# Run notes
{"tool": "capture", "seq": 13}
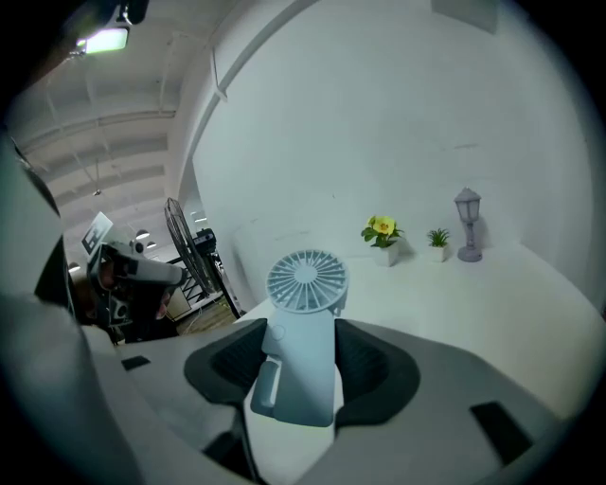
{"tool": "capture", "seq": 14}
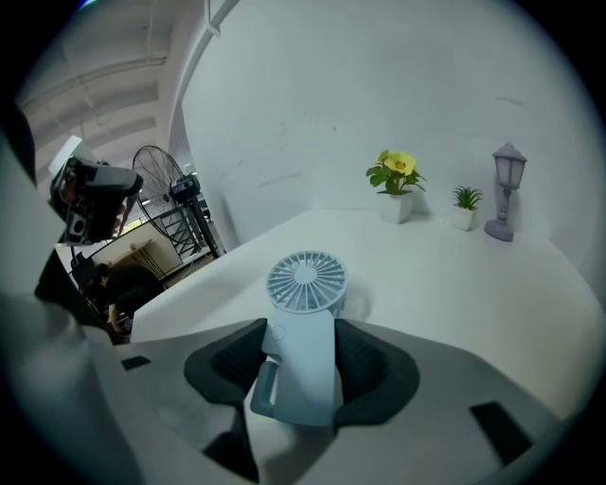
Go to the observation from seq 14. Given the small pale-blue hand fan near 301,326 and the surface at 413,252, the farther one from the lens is the surface at 413,252.
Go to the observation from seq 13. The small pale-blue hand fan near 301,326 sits 0.090 m from the camera.
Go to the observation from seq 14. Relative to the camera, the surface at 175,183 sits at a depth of 0.717 m.
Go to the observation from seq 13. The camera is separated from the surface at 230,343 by 0.060 m.
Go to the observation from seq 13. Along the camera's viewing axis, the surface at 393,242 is 0.380 m out.
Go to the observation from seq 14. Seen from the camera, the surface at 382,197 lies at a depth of 0.278 m.
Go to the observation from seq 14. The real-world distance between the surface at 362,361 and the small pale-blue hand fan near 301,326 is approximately 0.044 m.
